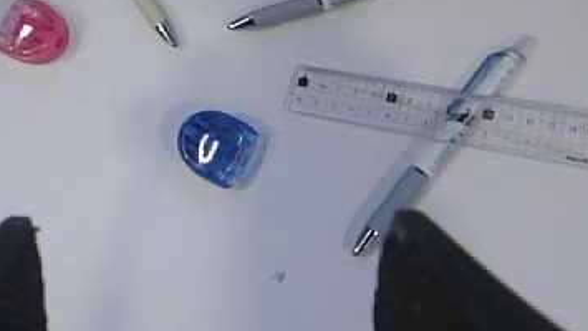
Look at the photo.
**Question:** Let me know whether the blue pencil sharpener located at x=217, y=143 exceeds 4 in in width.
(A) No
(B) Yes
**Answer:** A

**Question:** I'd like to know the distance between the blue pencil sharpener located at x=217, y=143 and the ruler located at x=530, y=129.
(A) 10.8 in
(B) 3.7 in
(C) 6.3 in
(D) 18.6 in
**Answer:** C

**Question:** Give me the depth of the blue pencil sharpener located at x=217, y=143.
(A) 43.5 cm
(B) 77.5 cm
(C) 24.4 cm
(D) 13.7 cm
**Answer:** A

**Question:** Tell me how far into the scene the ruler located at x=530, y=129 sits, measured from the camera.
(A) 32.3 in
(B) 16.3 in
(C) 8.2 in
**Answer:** B

